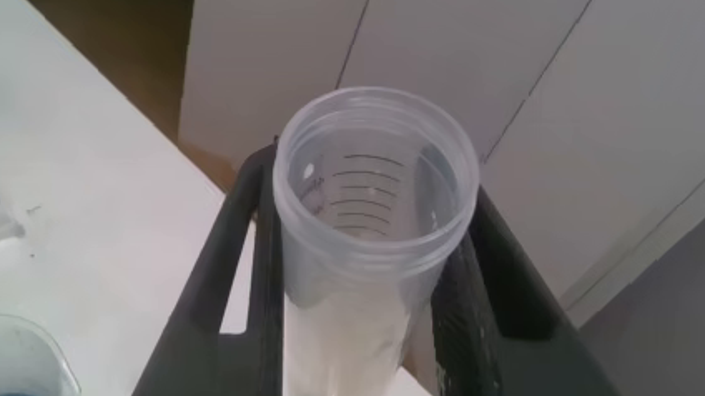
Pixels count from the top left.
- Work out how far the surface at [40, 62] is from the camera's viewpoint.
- Its depth is about 0.553 m.
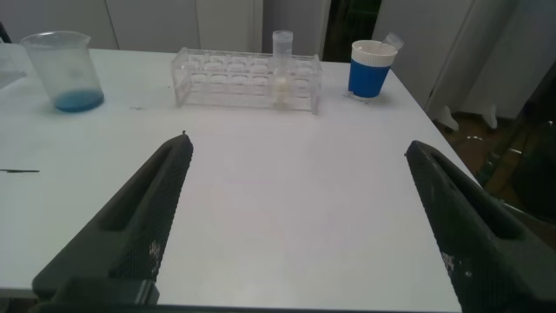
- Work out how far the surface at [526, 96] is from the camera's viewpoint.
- Its depth is about 1.718 m.
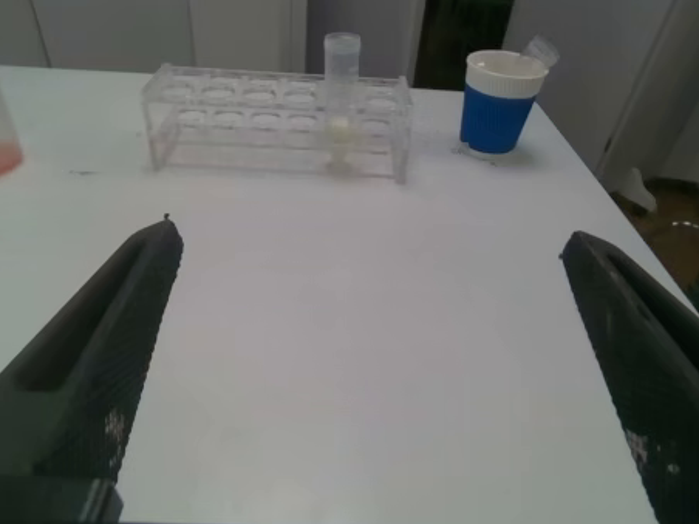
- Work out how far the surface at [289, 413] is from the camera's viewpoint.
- Its depth is about 0.282 m.
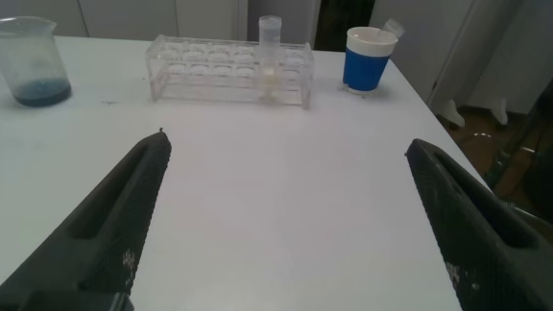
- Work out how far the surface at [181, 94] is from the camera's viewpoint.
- Its depth is about 0.474 m.
